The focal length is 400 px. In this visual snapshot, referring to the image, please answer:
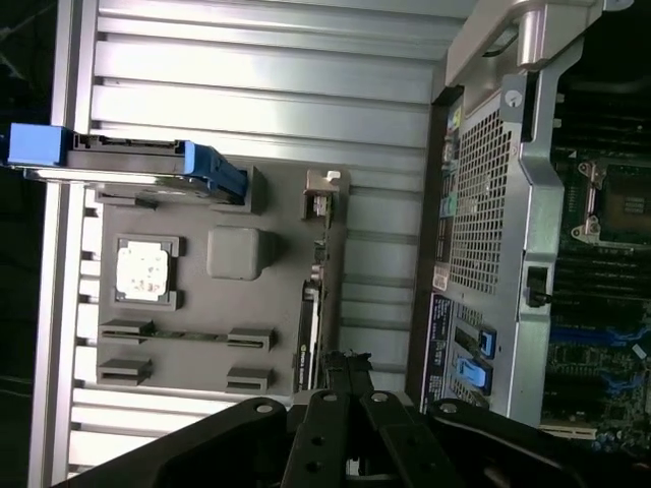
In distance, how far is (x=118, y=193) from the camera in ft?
0.928

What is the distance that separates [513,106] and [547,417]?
27.6cm

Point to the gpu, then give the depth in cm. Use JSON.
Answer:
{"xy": [307, 326], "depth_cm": 28.2}

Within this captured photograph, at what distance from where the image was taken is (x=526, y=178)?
19.6 cm

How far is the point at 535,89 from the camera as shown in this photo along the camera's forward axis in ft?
0.682

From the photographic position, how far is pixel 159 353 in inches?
14.09

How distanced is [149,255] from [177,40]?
19.6 cm

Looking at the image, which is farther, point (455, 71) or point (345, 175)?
point (345, 175)

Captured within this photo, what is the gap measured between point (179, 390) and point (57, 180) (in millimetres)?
222

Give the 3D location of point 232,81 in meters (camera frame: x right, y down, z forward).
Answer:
(-0.083, -0.150, 0.359)

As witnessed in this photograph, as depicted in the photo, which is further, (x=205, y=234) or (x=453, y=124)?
(x=205, y=234)

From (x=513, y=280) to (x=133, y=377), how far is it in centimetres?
30.2

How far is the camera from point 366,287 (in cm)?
36.2

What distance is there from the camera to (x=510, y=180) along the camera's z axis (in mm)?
213

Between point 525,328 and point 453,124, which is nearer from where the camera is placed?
point 525,328

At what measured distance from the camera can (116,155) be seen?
206 millimetres

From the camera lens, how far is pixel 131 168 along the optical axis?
20.7 centimetres

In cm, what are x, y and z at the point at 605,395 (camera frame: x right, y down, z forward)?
(24.4, 12.8, 34.4)
